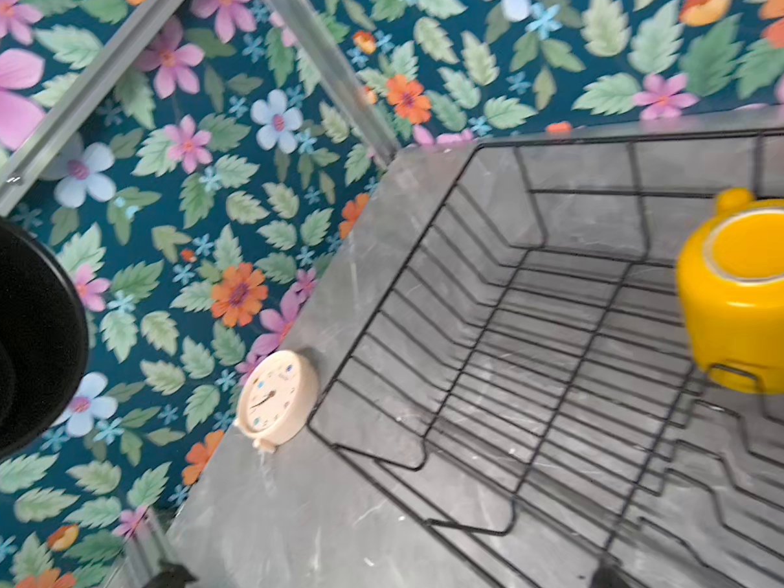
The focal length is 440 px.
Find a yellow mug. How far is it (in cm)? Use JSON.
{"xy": [769, 259], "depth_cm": 24.1}
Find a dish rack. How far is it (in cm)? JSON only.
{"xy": [549, 434], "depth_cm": 39.5}
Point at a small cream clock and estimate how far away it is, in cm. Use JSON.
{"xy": [281, 388], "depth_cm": 61.1}
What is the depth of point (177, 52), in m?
0.61
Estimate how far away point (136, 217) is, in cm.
62.4
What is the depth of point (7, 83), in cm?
50.9
